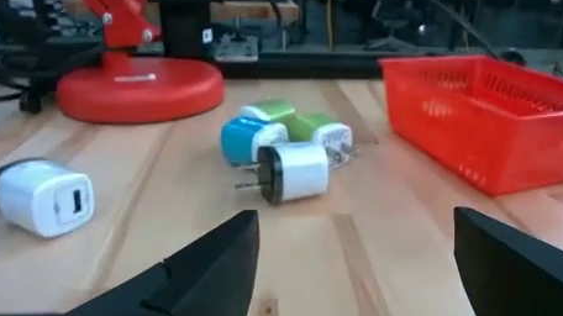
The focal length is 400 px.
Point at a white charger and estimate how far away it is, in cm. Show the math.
Position in the image: (45, 195)
Edges: (28, 230), (55, 162)
Size in pixels = √((55 - 28)² + (230 - 162)²) = 73 px
True size ≈ 3.4 cm
Distance = focal length × true size / size in pixels = 400 × 3.4 / 73 = 18.6 cm
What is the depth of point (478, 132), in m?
0.242
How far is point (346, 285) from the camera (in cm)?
17.4
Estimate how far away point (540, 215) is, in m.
0.233
